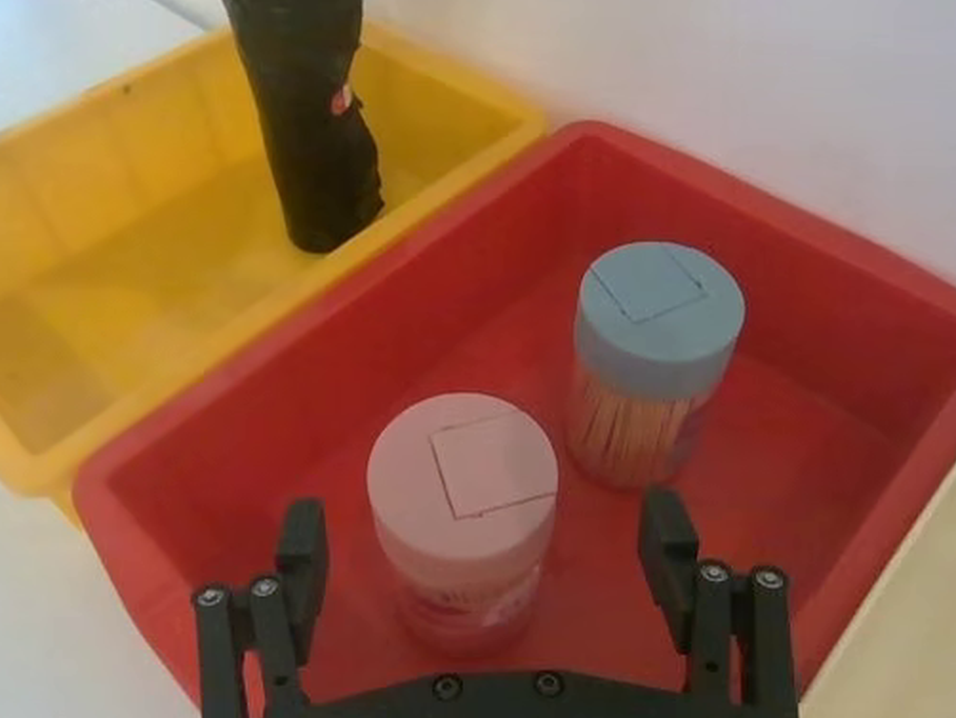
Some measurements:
1. I'd like the real length of the pink-lidded jar @ <463, 524>, please. A rough figure will do.
Approximately 0.07 m.
2. Tell me the distance from the camera to the pink-lidded jar @ <463, 524>. A rough figure will do.
Approximately 0.18 m.
3. the pink-lidded jar @ <463, 524> how wide
A rough figure will do.
Approximately 0.04 m.
4. How far is it from the blue-lidded jar @ <656, 362> over to the pink-lidded jar @ <463, 524>? A rough figure will do.
Approximately 0.07 m.
5. What's the z-distance of the blue-lidded jar @ <656, 362> from the camera? A rough figure will do.
Approximately 0.21 m.
